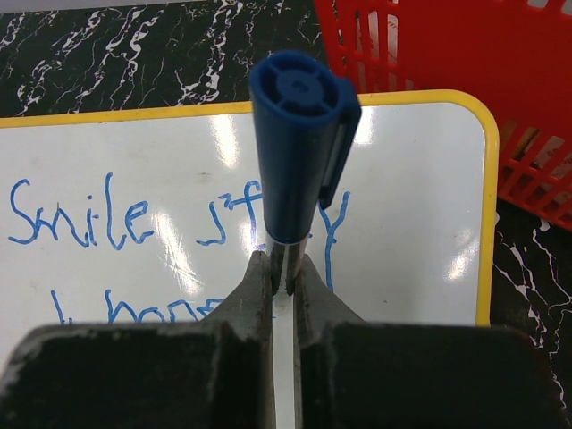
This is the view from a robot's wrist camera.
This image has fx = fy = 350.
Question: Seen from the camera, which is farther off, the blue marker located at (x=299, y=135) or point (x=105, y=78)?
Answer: point (x=105, y=78)

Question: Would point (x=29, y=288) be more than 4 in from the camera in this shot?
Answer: yes

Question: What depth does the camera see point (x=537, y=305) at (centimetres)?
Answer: 28.3

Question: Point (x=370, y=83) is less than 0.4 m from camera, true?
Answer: yes

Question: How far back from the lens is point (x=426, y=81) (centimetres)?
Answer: 25.7

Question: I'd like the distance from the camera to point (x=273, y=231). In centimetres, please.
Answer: 7.8

